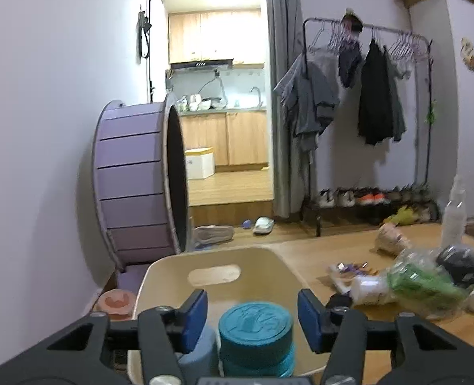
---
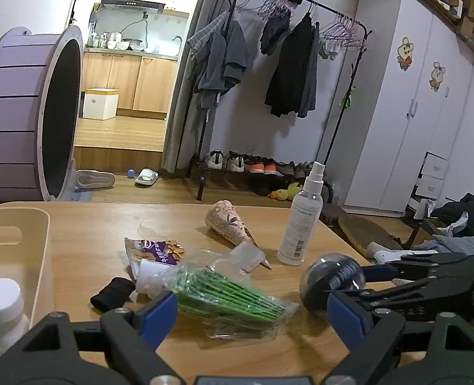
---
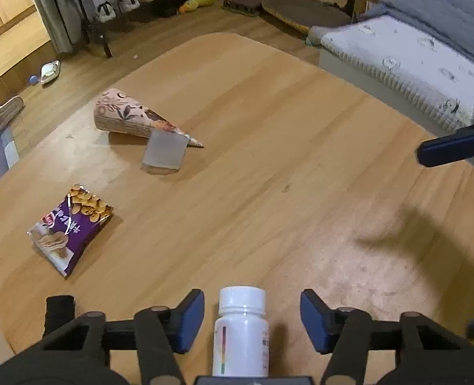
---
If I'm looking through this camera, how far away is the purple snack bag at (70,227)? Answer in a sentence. In camera coordinates, the purple snack bag at (70,227) has a depth of 0.224 metres.
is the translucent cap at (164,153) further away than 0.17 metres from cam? yes
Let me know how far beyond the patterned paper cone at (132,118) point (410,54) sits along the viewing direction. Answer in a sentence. From the viewpoint, point (410,54) is farther than the patterned paper cone at (132,118) by approximately 0.233 metres.
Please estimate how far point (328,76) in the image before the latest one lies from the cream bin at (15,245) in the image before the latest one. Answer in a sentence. The real-world distance between point (328,76) in the image before the latest one and the cream bin at (15,245) in the image before the latest one is approximately 2.431 metres.
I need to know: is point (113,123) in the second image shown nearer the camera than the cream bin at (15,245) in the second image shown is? no
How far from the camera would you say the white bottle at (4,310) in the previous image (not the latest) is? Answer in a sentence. The white bottle at (4,310) in the previous image (not the latest) lies at roughly 0.126 metres from the camera.
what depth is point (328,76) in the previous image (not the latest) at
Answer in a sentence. Point (328,76) in the previous image (not the latest) has a depth from the camera of 2.240 metres.
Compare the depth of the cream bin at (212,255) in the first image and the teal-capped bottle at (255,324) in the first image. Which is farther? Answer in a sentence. Measured from the camera, the farther of the cream bin at (212,255) in the first image and the teal-capped bottle at (255,324) in the first image is the cream bin.
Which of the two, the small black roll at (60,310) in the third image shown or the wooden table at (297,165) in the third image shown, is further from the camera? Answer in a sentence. Ranking the small black roll at (60,310) in the third image shown and the wooden table at (297,165) in the third image shown by depth, the farther comes out as the wooden table.
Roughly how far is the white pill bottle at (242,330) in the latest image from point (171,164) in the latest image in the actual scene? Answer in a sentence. The 3D distance between the white pill bottle at (242,330) in the latest image and point (171,164) in the latest image comes to 0.158 metres.
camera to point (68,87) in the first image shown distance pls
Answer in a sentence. The scene depth at point (68,87) in the first image shown is 1.012 metres.
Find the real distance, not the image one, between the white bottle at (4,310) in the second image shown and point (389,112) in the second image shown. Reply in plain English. Straight-line distance, the white bottle at (4,310) in the second image shown to point (389,112) in the second image shown: 2.310 metres.
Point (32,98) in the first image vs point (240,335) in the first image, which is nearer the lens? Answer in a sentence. Checking point (32,98) in the first image against point (240,335) in the first image, the one with less depth is point (240,335) in the first image.
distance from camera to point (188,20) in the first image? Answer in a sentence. The scene depth at point (188,20) in the first image is 3.505 metres.
